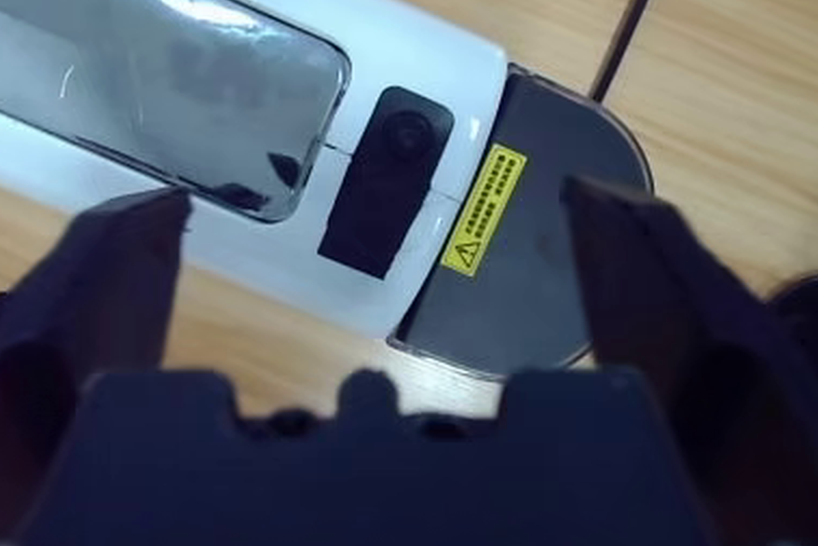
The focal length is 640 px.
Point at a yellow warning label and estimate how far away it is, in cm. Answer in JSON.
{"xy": [503, 167], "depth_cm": 21.6}
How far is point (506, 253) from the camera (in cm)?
21.8
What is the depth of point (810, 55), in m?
0.381
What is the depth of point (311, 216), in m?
0.165
